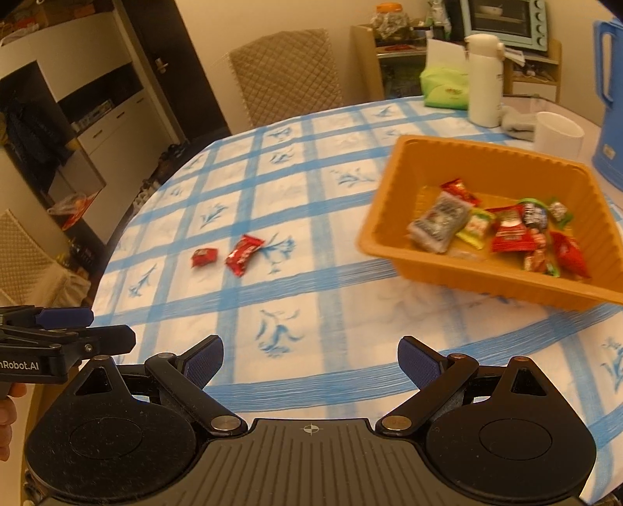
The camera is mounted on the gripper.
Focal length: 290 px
If I'm looking through this camera, how far away is the surface at (439, 164)? Round it.
Answer: 0.34 m
which is nearer, the surface at (303, 146) or the surface at (118, 83)
Answer: the surface at (303, 146)
Give me the range from the camera to the surface at (384, 433). Round it.
Answer: 0.05 m
dist the surface at (384, 433) to the surface at (303, 146)? Round it.
Answer: 0.54 m
More than 0.4 m between the camera and the surface at (534, 230)?
Answer: no
Looking at this photo, what's the depth of the surface at (328, 372)? Round it.
Answer: 0.24 m
Give me the depth of the surface at (205, 121). Round it.
Answer: 2.78 m
